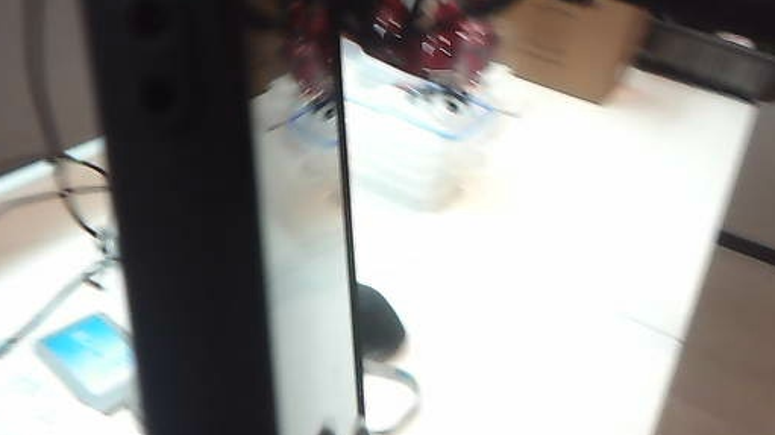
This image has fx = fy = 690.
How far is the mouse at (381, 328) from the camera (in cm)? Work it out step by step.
Actual span ≈ 6.5 cm
Endpoints: (380, 293), (383, 360)
Span in the image = √((383 − 380)² + (360 − 293)²) = 67 px
Distance from the camera = focal length × actual span / span in the image = 690 × 6.5 / 67 = 66.9 cm
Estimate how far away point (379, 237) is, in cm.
80.0
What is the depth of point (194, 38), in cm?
6.5
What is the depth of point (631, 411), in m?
0.631
